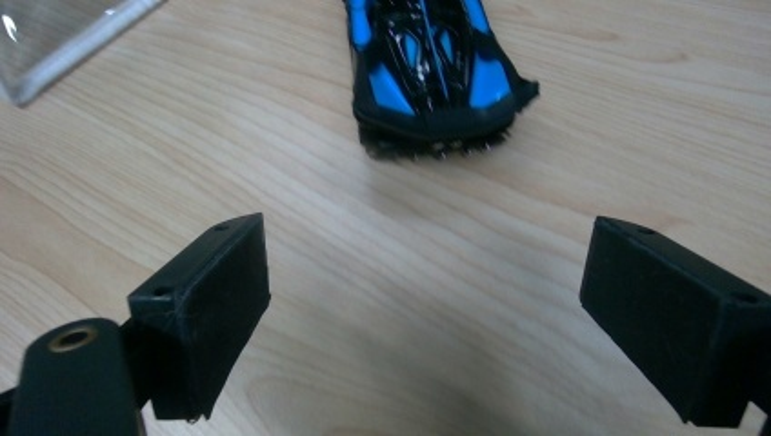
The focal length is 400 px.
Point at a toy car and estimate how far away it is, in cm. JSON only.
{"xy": [442, 93], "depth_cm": 14.9}
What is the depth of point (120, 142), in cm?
18.2
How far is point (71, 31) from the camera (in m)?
0.225
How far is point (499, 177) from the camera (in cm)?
16.4
